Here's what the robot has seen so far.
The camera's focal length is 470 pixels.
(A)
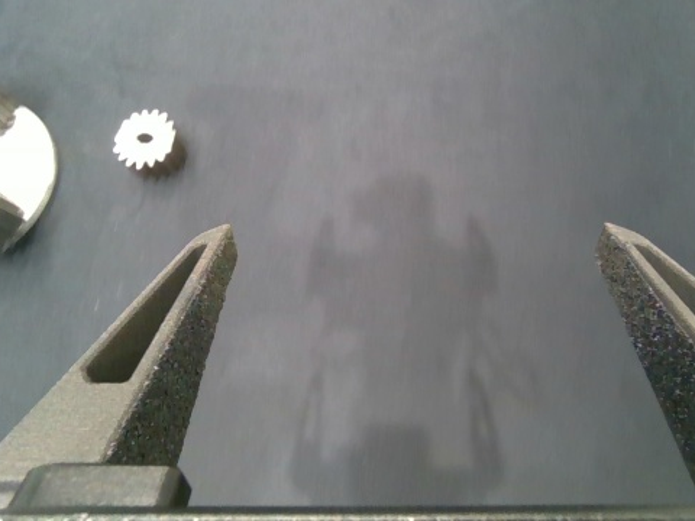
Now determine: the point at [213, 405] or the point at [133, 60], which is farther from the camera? the point at [133, 60]
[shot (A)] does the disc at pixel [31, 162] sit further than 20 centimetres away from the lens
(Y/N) Y
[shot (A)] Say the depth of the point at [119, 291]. about 34 centimetres
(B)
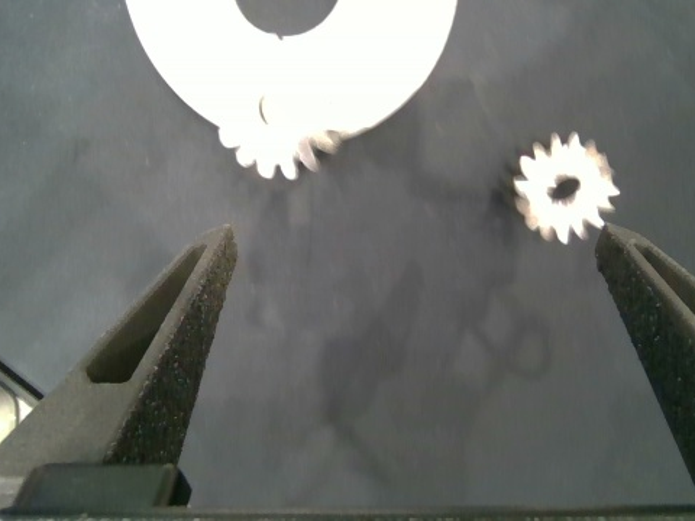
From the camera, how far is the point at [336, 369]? about 26 centimetres
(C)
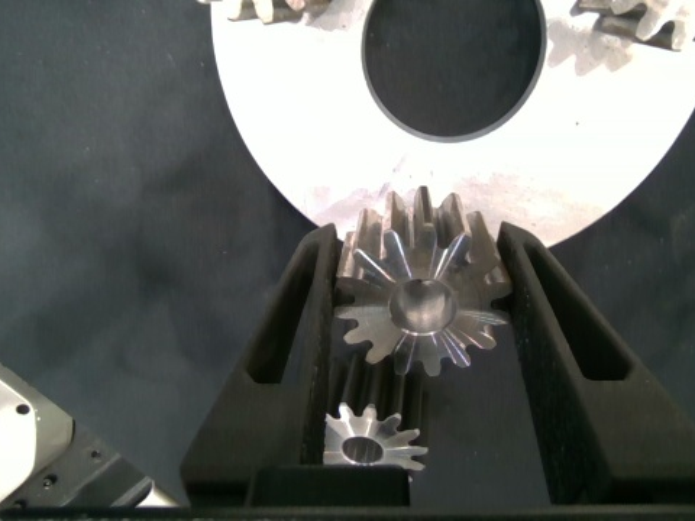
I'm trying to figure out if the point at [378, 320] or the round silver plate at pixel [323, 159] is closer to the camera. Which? the point at [378, 320]
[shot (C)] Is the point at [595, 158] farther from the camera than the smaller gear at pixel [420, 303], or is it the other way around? the point at [595, 158]
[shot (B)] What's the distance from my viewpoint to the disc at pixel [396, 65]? about 20 centimetres
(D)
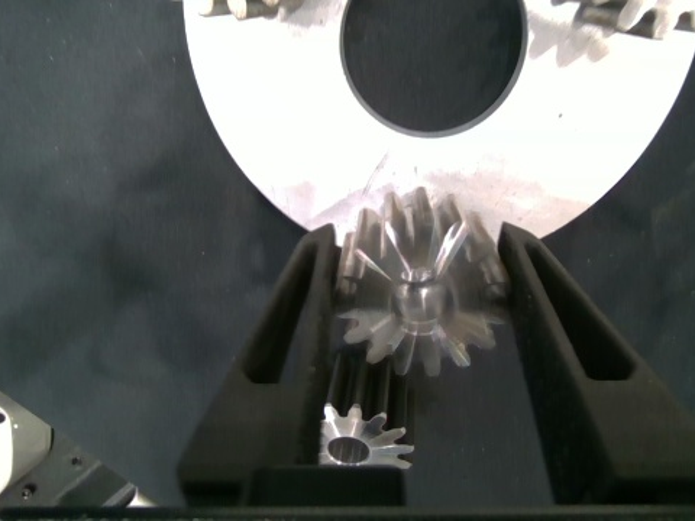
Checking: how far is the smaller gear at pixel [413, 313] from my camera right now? about 11 centimetres
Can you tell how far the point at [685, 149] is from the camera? about 14 centimetres
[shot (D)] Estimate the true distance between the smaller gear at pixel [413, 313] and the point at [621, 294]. about 10 centimetres
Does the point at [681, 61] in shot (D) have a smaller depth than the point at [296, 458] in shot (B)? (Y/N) Y
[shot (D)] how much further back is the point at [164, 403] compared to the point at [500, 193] about 8 centimetres
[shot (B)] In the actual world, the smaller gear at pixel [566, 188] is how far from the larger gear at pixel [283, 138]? about 13 centimetres
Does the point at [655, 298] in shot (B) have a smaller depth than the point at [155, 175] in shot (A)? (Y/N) Y
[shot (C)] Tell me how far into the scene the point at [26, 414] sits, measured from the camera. about 32 centimetres
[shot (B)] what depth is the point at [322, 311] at about 25 centimetres
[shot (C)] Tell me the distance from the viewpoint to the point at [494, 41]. about 13 centimetres
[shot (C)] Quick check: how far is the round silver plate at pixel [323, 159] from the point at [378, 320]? about 7 centimetres
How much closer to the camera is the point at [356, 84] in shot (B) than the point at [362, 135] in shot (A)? 16 centimetres
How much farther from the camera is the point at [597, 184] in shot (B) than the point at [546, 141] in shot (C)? 6 centimetres
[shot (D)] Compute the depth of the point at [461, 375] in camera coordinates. about 19 centimetres
